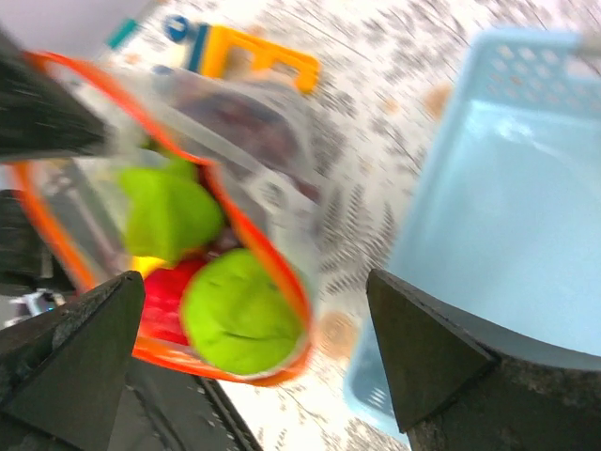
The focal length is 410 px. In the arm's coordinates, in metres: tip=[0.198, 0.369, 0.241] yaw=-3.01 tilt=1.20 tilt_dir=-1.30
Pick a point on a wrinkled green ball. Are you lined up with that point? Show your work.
Wrinkled green ball: pixel (242, 328)
Going straight down, the gripper lands at: (294, 298)
Offset right in the picture ≈ -0.025 m
Offset up in the picture ≈ -0.014 m
Picture right, in the arm's axes = (cos(yaw), sin(yaw)) = (cos(-3.01), sin(-3.01)) = (-0.991, -0.131)
Picture up, in the arm's axes = (-sin(yaw), cos(yaw)) = (0.131, -0.991)
Move = offset right × picture right + offset up × picture up = -0.025 × (-0.991, -0.131) + (-0.014) × (0.131, -0.991) = (0.023, 0.017) m
New position = tip + move = (0.198, 0.369) + (0.023, 0.017) = (0.221, 0.386) m
Distance to move = √(0.023² + 0.017²) = 0.029 m
Lined up (within 0.02 m)? 0.029 ≥ 0.02, so no
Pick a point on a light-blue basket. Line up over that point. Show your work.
Light-blue basket: pixel (522, 244)
Going straight down, the gripper lands at: (294, 298)
Offset right in the picture ≈ 0.144 m
Offset up in the picture ≈ 0.059 m
Picture right, in the arm's axes = (cos(yaw), sin(yaw)) = (cos(-3.01), sin(-3.01)) = (-0.991, -0.131)
Picture up, in the arm's axes = (-sin(yaw), cos(yaw)) = (0.131, -0.991)
Move = offset right × picture right + offset up × picture up = 0.144 × (-0.991, -0.131) + 0.059 × (0.131, -0.991) = (-0.135, -0.077) m
New position = tip + move = (0.198, 0.369) + (-0.135, -0.077) = (0.063, 0.292) m
Distance to move = √((-0.135)² + (-0.077)²) = 0.155 m
Lined up to begin with (within 0.02 m)? 0.155 ≥ 0.02, so no
